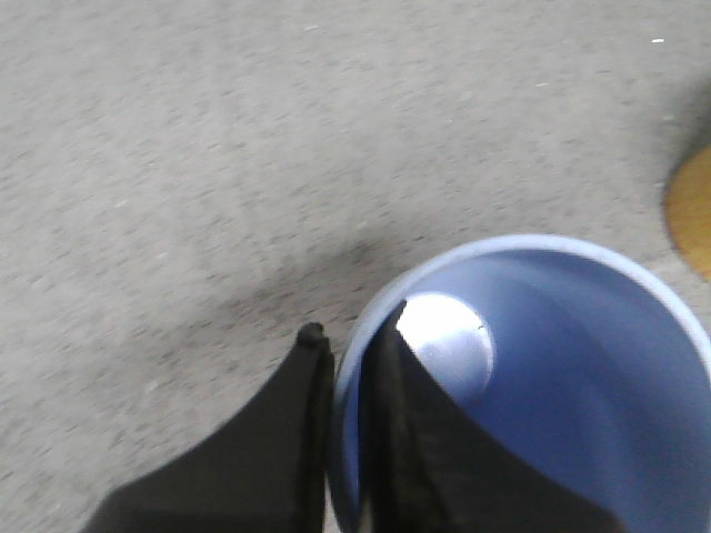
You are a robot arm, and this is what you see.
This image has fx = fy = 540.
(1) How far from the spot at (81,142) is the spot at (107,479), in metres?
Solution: They're about 0.167 metres apart.
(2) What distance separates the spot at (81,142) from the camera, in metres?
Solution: I'd estimate 0.287 metres.
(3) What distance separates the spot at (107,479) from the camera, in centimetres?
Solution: Roughly 24.6 centimetres from the viewpoint.
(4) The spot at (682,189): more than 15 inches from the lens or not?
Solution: No.
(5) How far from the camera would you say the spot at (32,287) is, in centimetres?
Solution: 26.7 centimetres from the camera.
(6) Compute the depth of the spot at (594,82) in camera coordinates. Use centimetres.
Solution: It's about 30.6 centimetres away.
